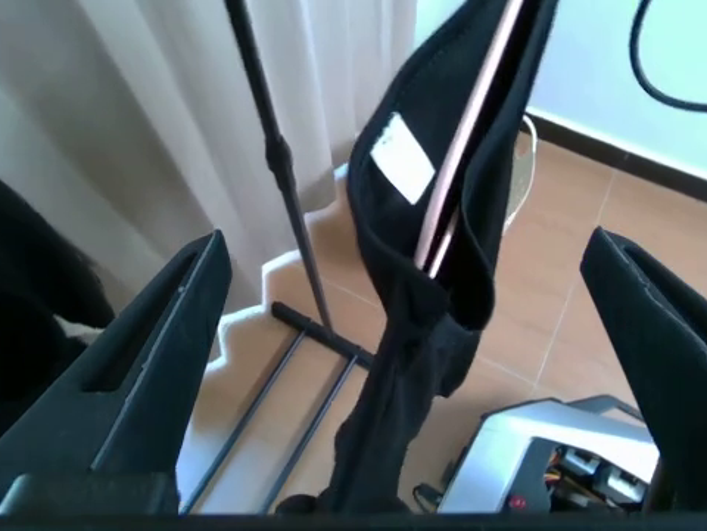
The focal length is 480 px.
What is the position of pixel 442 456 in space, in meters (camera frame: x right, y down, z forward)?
(0.224, 0.479, 1.192)

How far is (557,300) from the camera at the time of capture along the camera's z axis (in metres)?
1.362

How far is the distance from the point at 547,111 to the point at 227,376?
1.273m

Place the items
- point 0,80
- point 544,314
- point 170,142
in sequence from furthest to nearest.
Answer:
1. point 544,314
2. point 170,142
3. point 0,80

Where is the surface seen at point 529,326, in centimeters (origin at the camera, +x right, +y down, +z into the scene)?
(49.9, 17.2, 133.4)

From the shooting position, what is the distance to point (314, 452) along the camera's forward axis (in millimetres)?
1218

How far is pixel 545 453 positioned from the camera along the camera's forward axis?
0.971 meters

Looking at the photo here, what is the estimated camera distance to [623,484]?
0.968 metres

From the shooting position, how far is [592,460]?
3.285 feet

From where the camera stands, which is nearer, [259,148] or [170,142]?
[170,142]

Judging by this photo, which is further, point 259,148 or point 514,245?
point 514,245

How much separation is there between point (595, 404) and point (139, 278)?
3.253 ft

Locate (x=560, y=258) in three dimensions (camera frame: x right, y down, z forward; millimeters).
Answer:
(627, -21, 1421)

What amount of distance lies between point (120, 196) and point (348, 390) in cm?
75.1

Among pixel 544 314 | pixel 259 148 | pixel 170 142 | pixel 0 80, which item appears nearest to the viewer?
pixel 0 80

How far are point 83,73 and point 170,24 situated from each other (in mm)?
159

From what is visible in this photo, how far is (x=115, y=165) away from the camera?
0.747m

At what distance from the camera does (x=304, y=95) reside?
3.304 feet

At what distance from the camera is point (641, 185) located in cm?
151.0

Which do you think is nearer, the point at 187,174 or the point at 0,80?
the point at 0,80

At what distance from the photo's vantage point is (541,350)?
130.1cm

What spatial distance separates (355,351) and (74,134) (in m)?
0.860

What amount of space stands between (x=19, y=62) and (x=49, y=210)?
0.219 meters
